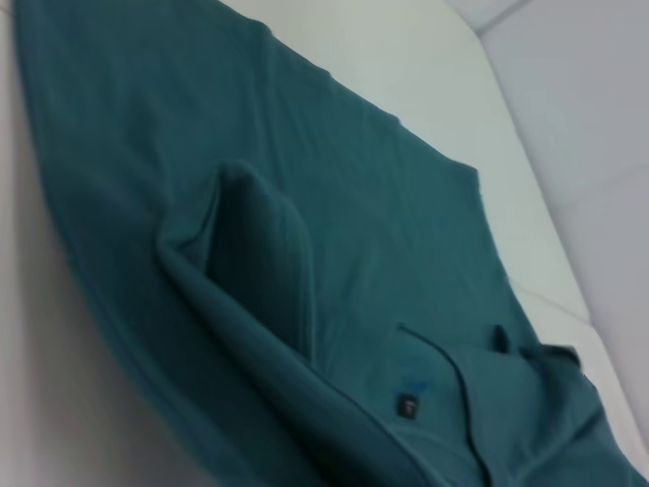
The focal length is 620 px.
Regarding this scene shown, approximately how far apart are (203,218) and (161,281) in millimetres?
45

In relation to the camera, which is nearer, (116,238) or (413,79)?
(116,238)

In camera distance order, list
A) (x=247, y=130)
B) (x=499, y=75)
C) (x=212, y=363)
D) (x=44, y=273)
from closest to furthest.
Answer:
(x=44, y=273)
(x=212, y=363)
(x=247, y=130)
(x=499, y=75)

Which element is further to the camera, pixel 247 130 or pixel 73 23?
pixel 247 130

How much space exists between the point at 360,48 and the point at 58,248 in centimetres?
46.4

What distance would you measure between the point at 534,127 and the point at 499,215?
341mm

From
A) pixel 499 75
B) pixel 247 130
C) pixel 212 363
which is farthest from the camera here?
pixel 499 75

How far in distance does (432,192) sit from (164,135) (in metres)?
0.33

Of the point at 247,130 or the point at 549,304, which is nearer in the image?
the point at 247,130

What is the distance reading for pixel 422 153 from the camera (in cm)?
63.3

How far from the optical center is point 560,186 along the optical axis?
967mm

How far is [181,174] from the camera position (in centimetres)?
33.2

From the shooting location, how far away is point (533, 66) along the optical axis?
1.05m

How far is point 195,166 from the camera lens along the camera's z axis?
343mm

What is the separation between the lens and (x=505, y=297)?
620 millimetres

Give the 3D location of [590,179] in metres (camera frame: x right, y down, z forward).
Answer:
(0.410, -0.104, 0.939)

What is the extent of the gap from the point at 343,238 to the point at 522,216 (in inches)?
18.59

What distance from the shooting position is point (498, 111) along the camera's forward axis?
3.298ft

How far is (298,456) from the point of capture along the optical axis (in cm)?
29.1

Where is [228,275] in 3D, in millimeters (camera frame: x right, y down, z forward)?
(-46, 14, 320)

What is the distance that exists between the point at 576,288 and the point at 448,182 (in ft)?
1.11

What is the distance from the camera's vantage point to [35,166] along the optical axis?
0.869ft

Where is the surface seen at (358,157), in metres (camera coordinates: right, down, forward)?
(0.033, -0.075, 0.513)
